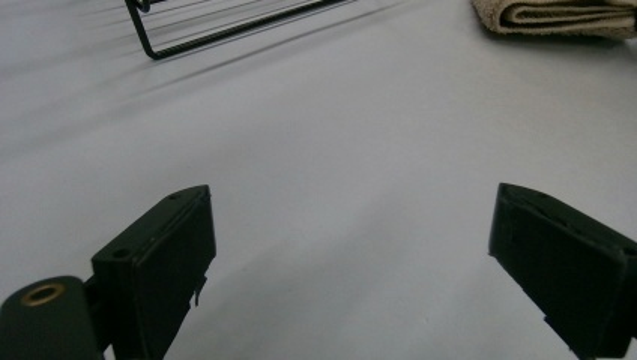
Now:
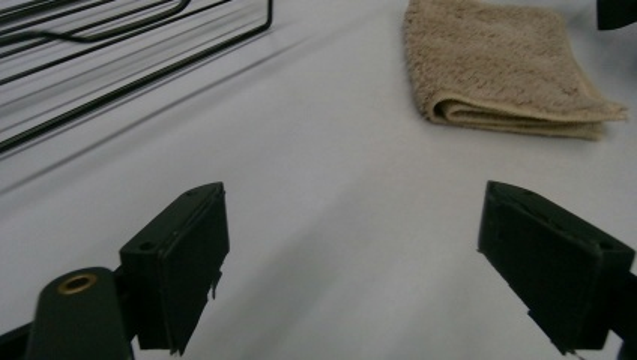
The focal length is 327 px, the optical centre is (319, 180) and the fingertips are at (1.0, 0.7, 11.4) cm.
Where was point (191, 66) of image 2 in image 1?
[314, 11]
